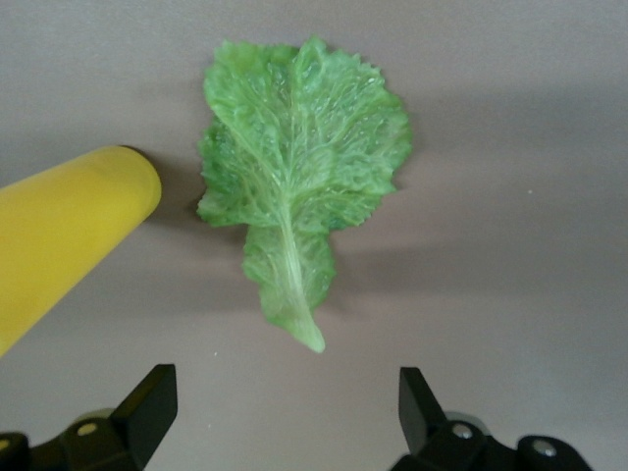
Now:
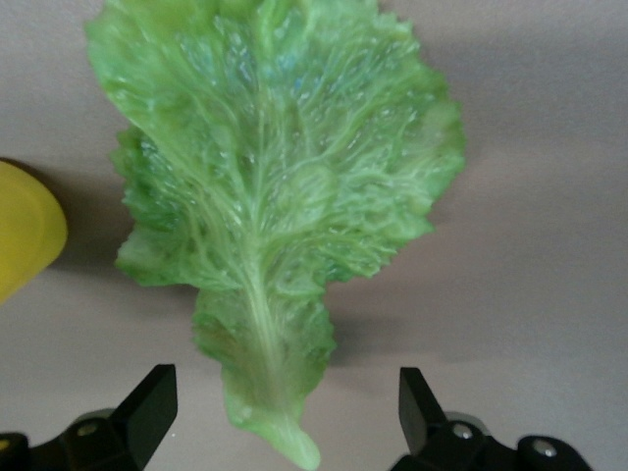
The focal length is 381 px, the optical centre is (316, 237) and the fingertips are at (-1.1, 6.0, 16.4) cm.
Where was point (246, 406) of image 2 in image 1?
[277, 306]
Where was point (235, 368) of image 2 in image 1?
[270, 281]
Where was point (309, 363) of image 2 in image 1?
[318, 282]
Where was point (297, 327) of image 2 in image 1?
[310, 257]
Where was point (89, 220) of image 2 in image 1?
[176, 187]
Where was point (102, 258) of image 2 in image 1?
[181, 214]
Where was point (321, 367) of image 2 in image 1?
[326, 285]
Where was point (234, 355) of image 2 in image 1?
[269, 272]
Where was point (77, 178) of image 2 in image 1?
[172, 159]
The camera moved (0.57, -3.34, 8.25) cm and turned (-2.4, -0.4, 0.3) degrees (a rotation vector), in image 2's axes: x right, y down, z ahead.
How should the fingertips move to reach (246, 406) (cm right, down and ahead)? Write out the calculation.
Match in image 1: (277, 306)
Lens distortion: small
Without the rotation = (277, 306) rotated by (2.4, 0.4, -0.3) degrees = (280, 290)
Disparity in y = 290 − 406 = -116 px
Pixels from centre = 290 − 237 = 53 px
Depth = (focal length × move down − pixels from centre × move ahead) ÷ disparity = (381 × (-3.34) − 53 × 8.25) ÷ (-116) = (-1272.54 − 437.25) ÷ (-116) = -1709.79 ÷ (-116) = 14.7 cm
Right of the camera = (x − centre x) × depth ÷ focal length = (246 − 316) × 14.7 ÷ 381 = -2.7 cm
Down from the camera = (y − centre y) × depth ÷ focal length = (406 − 237) × 14.7 ÷ 381 = 6.5 cm
From the fingertips = (right, down, depth) − fingertips = (-2.7, 6.5, 14.7) − (-1.1, 6.0, 16.4) = (-1.6, 0.5, -1.7) cm
Between the fingers? yes
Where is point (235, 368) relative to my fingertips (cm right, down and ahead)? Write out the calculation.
Match in image 1: (270, 281)
Lens distortion: small
Without the rotation = (270, 281) rotated by (2.4, 0.4, -0.3) degrees = (273, 265)
Disparity in y = 265 − 368 = -103 px
Pixels from centre = 265 − 237 = 28 px
Depth = (focal length × move down − pixels from centre × move ahead) ÷ disparity = (381 × (-3.34) − 28 × 8.25) ÷ (-103) = (-1272.54 − 231) ÷ (-103) = -1503.54 ÷ (-103) = 14.6 cm
Right of the camera = (x − centre x) × depth ÷ focal length = (235 − 316) × 14.6 ÷ 381 = -3.1 cm
Down from the camera = (y − centre y) × depth ÷ focal length = (368 − 237) × 14.6 ÷ 381 = 5.0 cm
From the fingertips = (right, down, depth) − fingertips = (-3.1, 5.0, 14.6) − (-1.1, 6.0, 16.4) = (-2.0, -1.0, -1.8) cm
Between the fingers? maybe
